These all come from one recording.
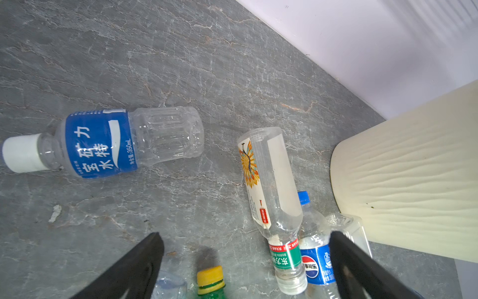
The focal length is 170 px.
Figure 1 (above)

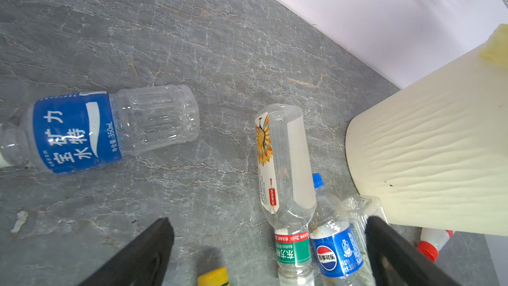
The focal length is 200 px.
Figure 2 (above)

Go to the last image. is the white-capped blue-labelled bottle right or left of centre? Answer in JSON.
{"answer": "left"}
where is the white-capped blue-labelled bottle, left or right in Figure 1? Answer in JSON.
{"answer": "left"}
